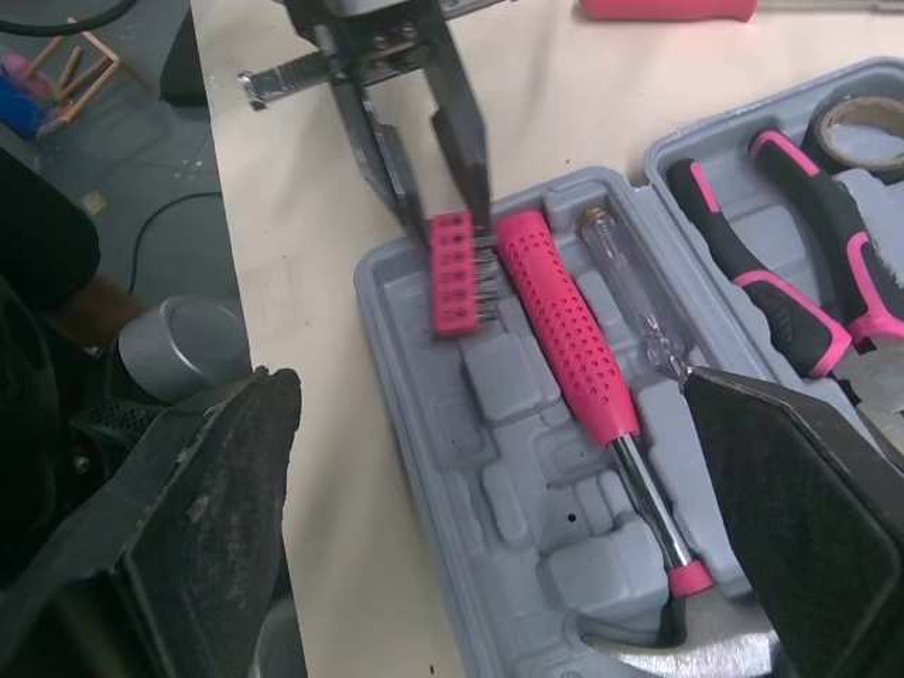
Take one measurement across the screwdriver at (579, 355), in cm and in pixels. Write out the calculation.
True span ≈ 14.8 cm
Edges: (513, 215), (691, 594)
Apparent span = √((691 - 513)² + (594 - 215)²) = 419 px
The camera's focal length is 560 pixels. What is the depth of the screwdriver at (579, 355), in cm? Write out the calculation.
Distance = focal length · true span / apparent span = 560 · 14.8 / 419 = 19.8 cm
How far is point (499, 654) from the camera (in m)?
0.168
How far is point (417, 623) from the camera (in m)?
0.184
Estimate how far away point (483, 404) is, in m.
0.198
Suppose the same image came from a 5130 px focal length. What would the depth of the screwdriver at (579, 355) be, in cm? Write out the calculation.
Distance = focal length · true span / apparent span = 5130 · 14.8 / 419 = 181.2 cm
